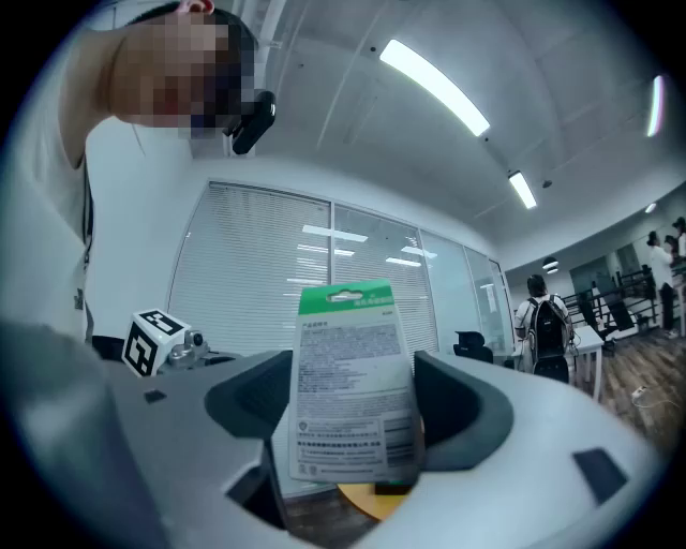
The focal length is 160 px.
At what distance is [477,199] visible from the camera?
109.07 inches

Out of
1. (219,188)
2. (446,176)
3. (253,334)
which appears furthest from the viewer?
(446,176)

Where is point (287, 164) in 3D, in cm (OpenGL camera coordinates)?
(-59.9, 111.1, -141.6)

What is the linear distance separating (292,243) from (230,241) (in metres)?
0.449

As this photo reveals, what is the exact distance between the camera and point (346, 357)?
3.67 inches

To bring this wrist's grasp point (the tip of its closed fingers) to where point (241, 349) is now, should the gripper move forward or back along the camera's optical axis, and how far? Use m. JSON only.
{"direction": "forward", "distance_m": 0.734}

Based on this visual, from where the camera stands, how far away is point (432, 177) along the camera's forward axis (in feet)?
7.955

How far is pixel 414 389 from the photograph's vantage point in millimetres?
79

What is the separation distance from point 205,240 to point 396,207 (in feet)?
6.363

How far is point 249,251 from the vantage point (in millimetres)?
1041

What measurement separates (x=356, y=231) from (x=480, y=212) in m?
3.409

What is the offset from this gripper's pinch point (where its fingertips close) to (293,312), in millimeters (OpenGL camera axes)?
(-352, -209, -938)

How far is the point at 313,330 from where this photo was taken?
10.1cm

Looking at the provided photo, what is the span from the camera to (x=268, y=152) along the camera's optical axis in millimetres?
1367

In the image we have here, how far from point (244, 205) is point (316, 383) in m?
1.447

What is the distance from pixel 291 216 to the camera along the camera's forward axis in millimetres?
1257

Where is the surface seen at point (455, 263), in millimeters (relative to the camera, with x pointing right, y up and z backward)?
(1530, 148, -2043)

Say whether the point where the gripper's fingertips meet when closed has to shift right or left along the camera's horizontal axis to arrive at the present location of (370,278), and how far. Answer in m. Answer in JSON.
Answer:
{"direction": "right", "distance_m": 0.211}

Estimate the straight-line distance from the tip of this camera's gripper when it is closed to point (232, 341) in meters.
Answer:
1.067

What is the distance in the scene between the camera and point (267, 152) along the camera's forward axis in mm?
1362

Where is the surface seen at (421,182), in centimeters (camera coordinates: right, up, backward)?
(125.4, 151.8, -236.2)

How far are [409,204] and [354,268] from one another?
4.450 ft

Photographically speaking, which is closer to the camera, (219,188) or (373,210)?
(219,188)

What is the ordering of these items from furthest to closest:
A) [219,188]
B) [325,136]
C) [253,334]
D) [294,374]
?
1. [325,136]
2. [219,188]
3. [253,334]
4. [294,374]

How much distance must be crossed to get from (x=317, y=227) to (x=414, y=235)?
1166 millimetres

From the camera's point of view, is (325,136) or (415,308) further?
(325,136)
